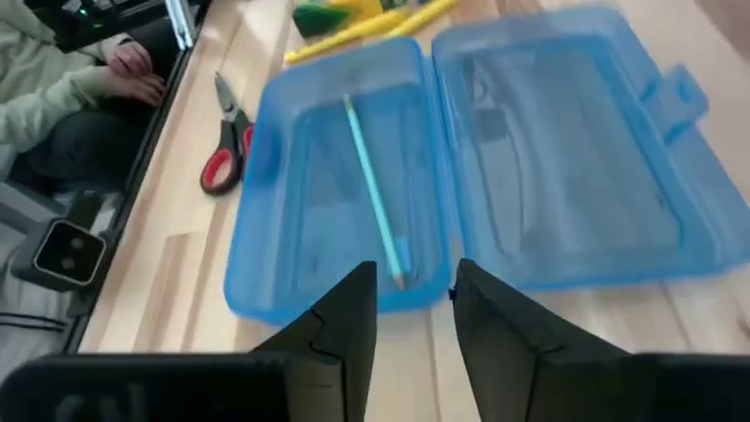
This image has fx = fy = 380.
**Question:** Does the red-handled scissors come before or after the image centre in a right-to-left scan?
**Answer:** after

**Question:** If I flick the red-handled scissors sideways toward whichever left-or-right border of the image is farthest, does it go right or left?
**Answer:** right

